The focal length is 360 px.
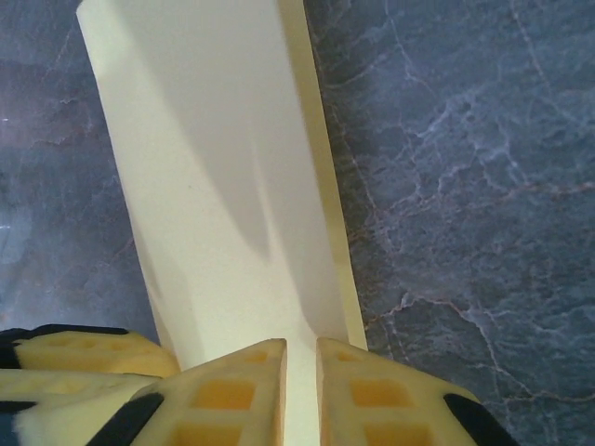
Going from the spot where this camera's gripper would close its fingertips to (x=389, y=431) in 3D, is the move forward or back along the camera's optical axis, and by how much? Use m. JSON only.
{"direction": "back", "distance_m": 0.035}

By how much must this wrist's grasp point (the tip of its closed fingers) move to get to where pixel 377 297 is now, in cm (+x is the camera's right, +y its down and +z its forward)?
(2.0, -1.4, 0.5)

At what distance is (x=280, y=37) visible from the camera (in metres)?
0.10

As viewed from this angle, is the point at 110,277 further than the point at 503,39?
Yes

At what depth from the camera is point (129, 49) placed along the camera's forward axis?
153 millimetres

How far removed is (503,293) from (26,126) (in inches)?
12.17

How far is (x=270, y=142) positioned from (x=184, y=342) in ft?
0.30

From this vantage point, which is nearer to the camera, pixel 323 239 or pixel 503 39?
pixel 503 39

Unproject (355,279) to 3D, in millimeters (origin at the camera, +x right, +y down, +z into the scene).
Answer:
(15, 17, 102)

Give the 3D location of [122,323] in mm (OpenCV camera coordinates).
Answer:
(-97, 56, 195)

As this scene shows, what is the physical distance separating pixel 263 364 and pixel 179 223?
0.276 feet

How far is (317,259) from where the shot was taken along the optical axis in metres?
0.10

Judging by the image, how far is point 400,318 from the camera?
94mm

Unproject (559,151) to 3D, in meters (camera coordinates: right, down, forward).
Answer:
(0.050, -0.013, 0.070)

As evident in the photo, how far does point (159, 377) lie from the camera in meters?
0.13

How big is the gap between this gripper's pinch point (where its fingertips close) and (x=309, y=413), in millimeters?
34

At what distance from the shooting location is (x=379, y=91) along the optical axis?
91 mm

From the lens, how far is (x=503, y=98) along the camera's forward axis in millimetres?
75

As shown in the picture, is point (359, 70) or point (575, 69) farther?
point (359, 70)

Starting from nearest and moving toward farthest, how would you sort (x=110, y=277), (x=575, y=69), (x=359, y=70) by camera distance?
(x=575, y=69) → (x=359, y=70) → (x=110, y=277)

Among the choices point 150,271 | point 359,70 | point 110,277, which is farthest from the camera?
point 110,277

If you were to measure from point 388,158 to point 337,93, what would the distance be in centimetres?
2.3

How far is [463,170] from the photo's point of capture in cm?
8.1

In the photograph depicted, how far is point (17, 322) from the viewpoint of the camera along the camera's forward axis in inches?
12.85

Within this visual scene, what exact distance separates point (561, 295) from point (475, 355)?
0.02 m

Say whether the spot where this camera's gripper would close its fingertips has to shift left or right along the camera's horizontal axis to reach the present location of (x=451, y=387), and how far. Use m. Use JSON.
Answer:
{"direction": "right", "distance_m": 0.027}
